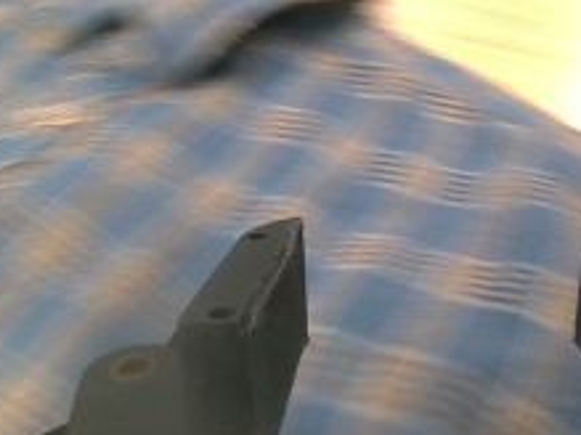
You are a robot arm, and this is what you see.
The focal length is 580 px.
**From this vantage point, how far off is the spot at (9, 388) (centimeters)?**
Looks like 17.9 cm.

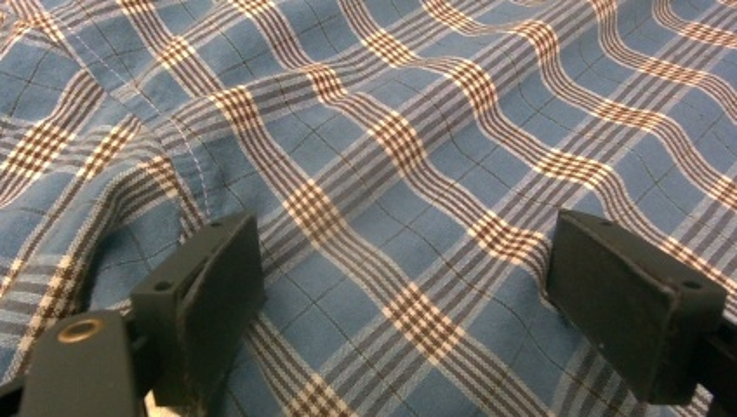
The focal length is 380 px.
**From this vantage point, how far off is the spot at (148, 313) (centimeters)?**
Looks like 6.5 cm.

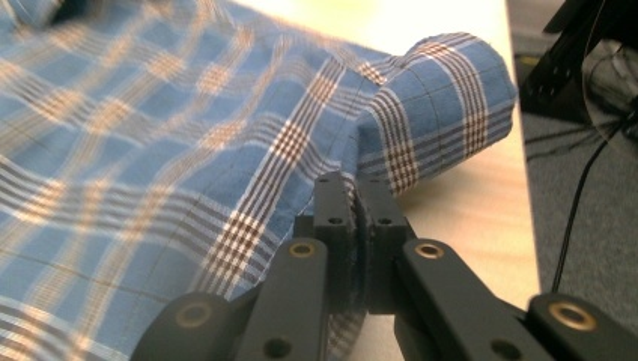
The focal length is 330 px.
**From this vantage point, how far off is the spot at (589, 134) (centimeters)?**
Looks like 111.0 cm.

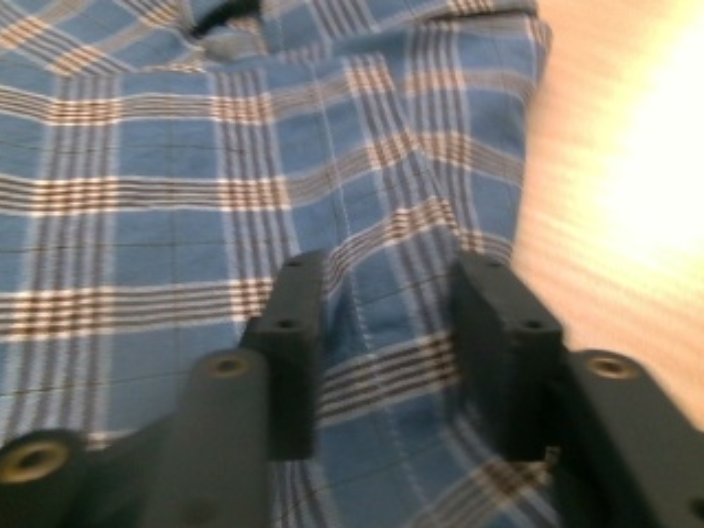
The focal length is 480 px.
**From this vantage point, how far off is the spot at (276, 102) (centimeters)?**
Looks like 17.3 cm.

